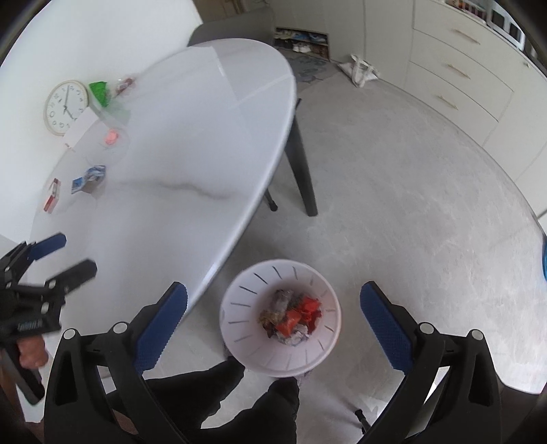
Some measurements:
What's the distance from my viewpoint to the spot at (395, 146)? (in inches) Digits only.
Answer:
42.6
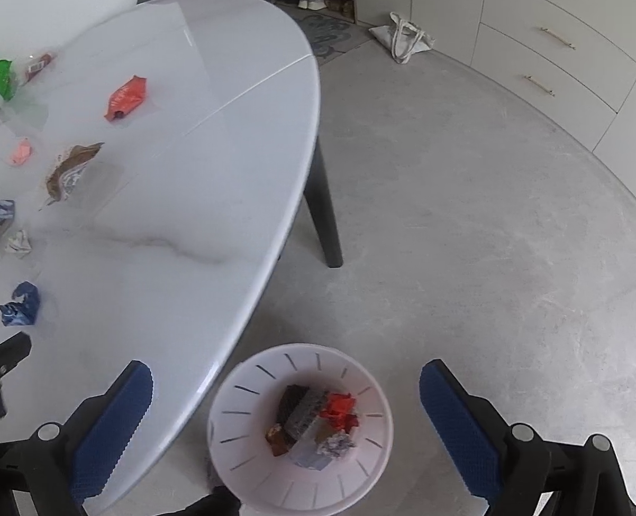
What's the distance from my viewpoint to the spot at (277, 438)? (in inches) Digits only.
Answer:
21.6
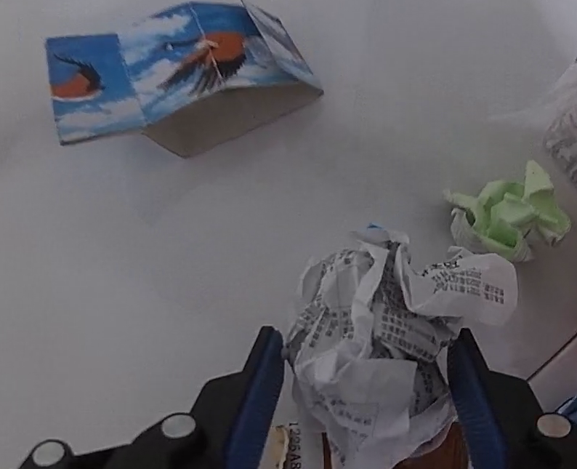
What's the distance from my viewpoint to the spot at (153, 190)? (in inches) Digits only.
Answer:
6.6
